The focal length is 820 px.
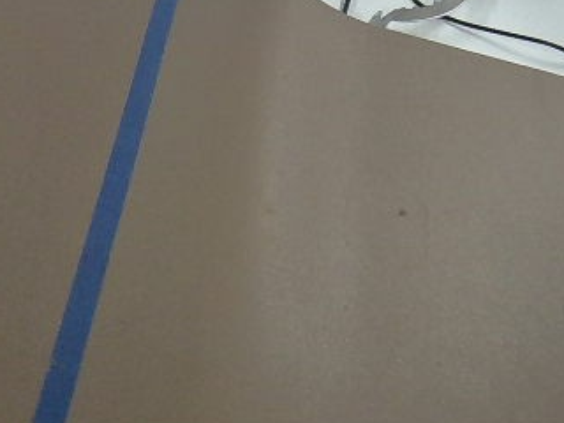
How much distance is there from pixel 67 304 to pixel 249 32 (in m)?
0.17

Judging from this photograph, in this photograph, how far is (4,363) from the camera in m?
0.28

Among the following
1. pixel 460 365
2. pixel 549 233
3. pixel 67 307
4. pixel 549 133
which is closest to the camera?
pixel 67 307

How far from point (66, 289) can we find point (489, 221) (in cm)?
18.4

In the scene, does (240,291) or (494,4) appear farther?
(494,4)

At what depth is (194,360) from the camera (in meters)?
0.30

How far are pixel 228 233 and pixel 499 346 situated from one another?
119 mm

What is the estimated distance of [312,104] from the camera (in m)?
0.38

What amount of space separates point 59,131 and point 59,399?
11.3 centimetres

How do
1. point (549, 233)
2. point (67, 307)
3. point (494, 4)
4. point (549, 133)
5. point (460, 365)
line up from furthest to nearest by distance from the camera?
point (494, 4), point (549, 133), point (549, 233), point (460, 365), point (67, 307)

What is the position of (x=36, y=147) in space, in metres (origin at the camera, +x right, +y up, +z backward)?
(-0.096, 0.025, -0.332)

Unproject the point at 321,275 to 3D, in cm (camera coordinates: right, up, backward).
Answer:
(1.6, -2.6, -32.8)

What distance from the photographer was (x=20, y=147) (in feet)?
1.08

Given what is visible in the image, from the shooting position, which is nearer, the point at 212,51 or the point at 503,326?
the point at 503,326

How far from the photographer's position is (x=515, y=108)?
0.41m

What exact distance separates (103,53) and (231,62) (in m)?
0.06

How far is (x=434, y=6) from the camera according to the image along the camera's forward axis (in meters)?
0.59

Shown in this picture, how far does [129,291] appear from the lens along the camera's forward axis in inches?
12.03

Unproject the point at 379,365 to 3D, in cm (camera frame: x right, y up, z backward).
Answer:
(3.7, -5.9, -31.2)

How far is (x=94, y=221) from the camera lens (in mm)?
318

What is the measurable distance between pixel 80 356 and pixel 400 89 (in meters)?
0.20

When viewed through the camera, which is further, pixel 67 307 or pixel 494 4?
pixel 494 4

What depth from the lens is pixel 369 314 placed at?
0.32 meters
